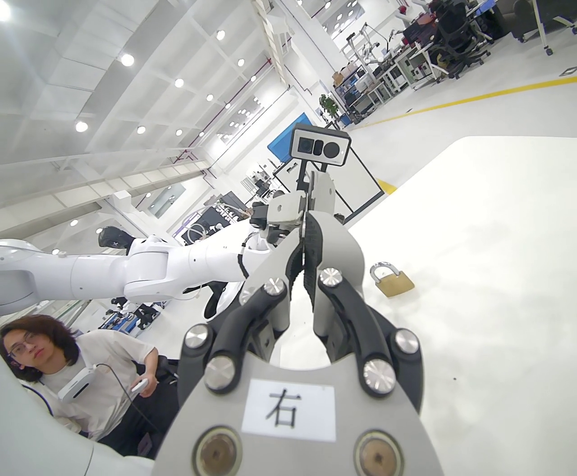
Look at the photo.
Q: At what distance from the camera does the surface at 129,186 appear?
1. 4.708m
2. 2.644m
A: 1
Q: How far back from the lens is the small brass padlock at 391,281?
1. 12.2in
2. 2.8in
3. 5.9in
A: 1
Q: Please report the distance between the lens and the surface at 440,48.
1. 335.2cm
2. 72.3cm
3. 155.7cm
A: 1
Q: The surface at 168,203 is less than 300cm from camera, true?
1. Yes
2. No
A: 2
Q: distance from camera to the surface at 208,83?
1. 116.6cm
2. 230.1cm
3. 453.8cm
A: 3
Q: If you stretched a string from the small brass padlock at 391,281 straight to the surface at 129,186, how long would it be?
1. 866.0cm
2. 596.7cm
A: 2
